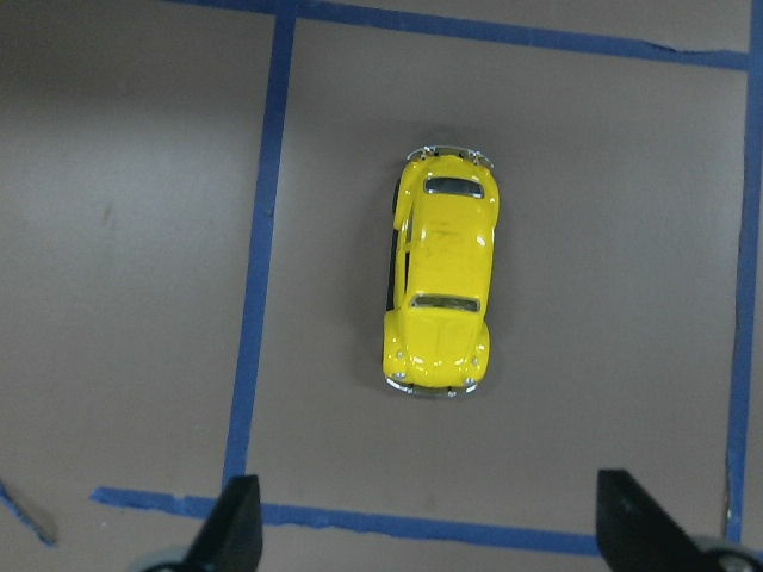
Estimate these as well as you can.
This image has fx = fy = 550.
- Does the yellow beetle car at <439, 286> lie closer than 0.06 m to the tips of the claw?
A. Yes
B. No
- B.
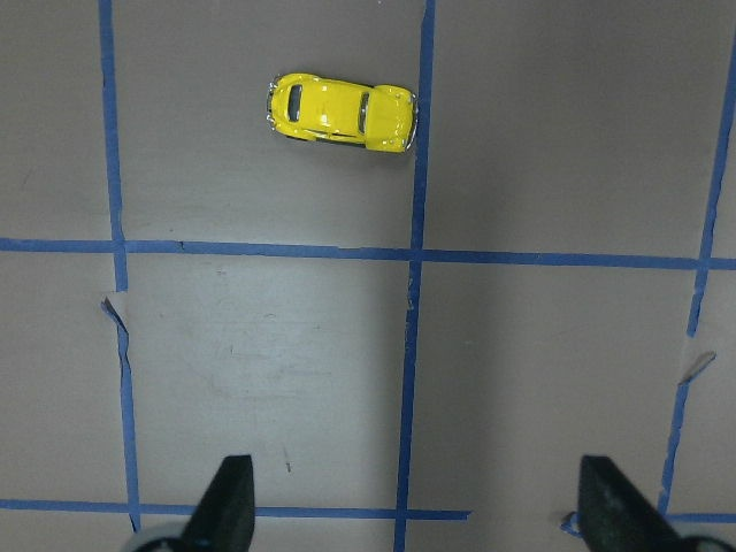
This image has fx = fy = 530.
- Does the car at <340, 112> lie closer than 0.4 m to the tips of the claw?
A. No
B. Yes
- B.
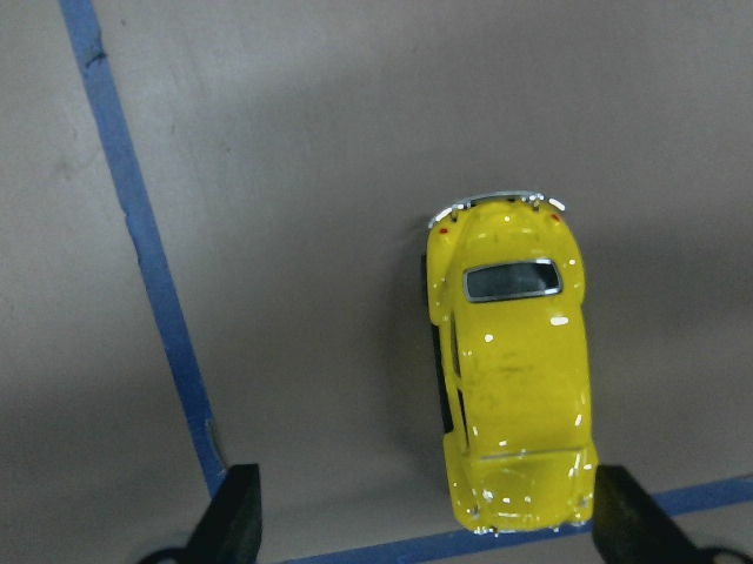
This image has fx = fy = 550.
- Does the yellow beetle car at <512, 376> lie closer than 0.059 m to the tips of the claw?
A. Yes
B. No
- A.
